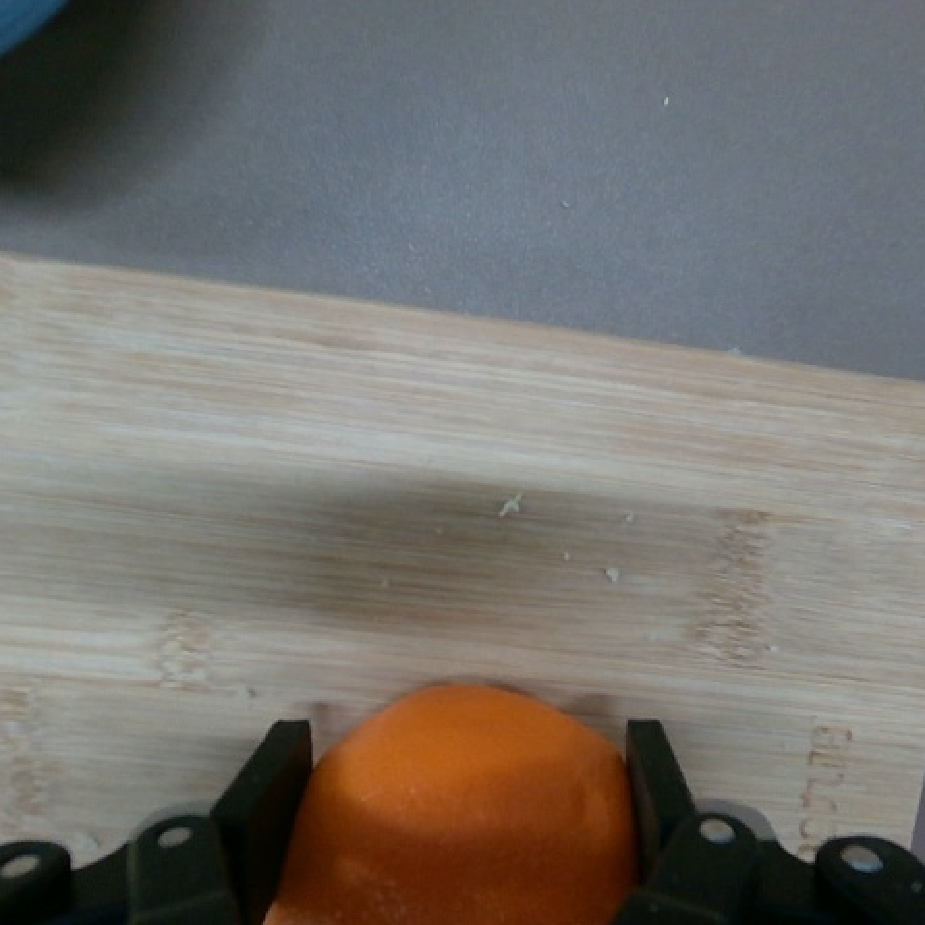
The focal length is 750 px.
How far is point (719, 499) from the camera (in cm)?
17.1
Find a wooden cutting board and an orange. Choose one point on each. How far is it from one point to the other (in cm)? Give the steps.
Wooden cutting board: pixel (234, 508), depth: about 16.3 cm
Orange: pixel (472, 808), depth: about 12.7 cm
Gap in the image plane: about 7.3 cm
Depth gap = 16.3 - 12.7 = 3.6 cm
Total distance = sqrt(gap in the image plane^2 + depth gap^2) = sqrt(7.3^2 + 3.6^2) = 8.1 cm
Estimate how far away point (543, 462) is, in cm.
16.7
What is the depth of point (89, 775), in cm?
16.7
